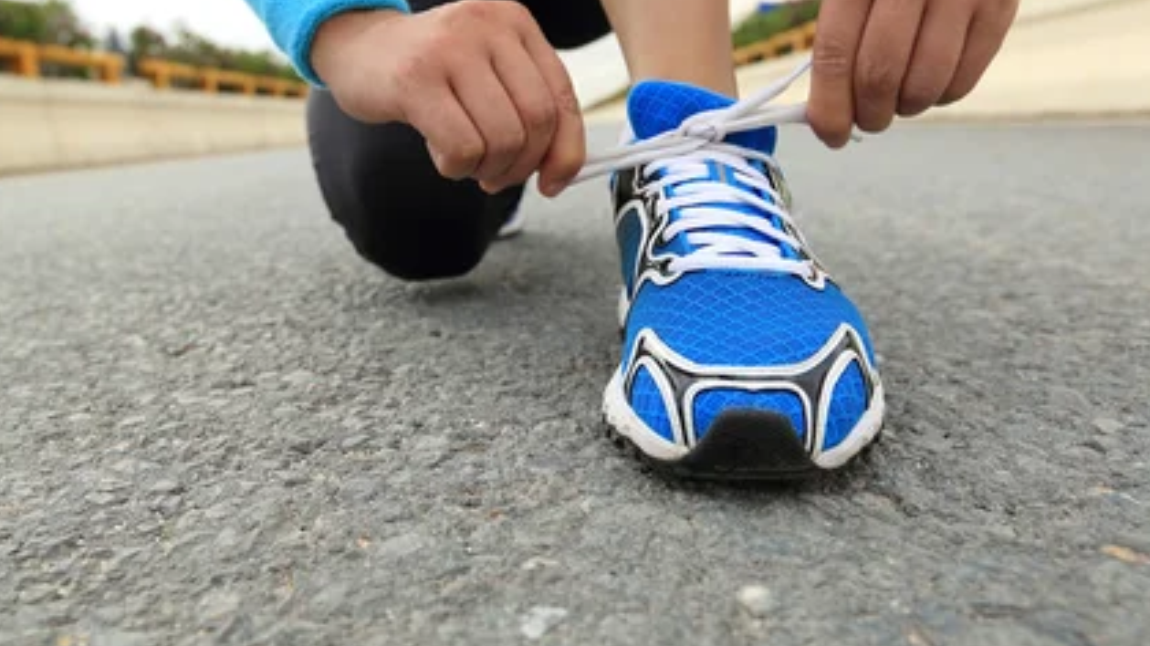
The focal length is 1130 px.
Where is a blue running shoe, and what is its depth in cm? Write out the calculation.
Location: (726, 299)
Opposite edges: (669, 83), (776, 477)
Size in the image = √((776 − 669)² + (477 − 83)²) = 408 px
Actual size ≈ 16.6 cm
Distance = focal length × actual size ÷ size in the image = 1130 × 16.6 ÷ 408 = 46.0 cm
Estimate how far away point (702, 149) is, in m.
0.537
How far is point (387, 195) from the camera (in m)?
0.738
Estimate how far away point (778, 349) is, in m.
0.435
